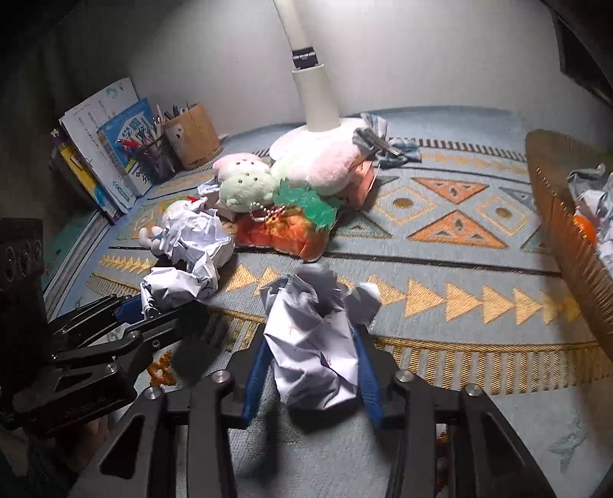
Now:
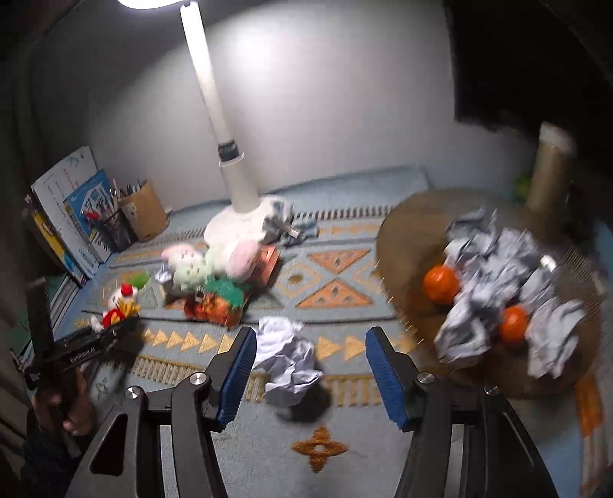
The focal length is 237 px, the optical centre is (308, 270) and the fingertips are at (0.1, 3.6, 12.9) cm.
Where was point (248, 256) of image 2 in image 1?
[344, 158]
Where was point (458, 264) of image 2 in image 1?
[595, 218]
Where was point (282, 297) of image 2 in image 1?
[386, 223]
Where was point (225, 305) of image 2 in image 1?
[304, 225]
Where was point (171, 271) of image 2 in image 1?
[219, 182]
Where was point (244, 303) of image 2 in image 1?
[332, 225]
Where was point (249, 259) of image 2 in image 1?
[347, 163]
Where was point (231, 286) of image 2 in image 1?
[316, 197]
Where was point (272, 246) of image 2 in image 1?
[367, 162]
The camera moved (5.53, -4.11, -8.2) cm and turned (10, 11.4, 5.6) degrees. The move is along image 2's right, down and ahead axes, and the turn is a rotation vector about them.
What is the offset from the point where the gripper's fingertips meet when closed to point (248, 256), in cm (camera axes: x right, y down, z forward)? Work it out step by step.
Same point in image 1: (344, 158)
Lens distortion: too large to triangulate
Depth ≈ 26.4 cm
Right of the camera ≈ -6.9 cm
Down from the camera ≈ -1.6 cm
Offset = (right, down, depth) − fingertips = (-6.9, -1.6, 26.4) − (0.1, 3.6, 12.9) = (-7.0, -5.2, 13.5) cm
If I closed now, would that point be between the fingertips? no
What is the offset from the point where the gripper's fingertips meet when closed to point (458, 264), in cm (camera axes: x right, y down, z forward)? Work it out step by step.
Same point in image 1: (595, 218)
Lens distortion: too large to triangulate
Depth ≈ 20.3 cm
Right of the camera ≈ 14.9 cm
Down from the camera ≈ -0.6 cm
Offset = (right, down, depth) − fingertips = (14.9, -0.6, 20.3) − (0.1, 3.6, 12.9) = (14.8, -4.2, 7.4) cm
If I closed now, would that point be between the fingertips? no
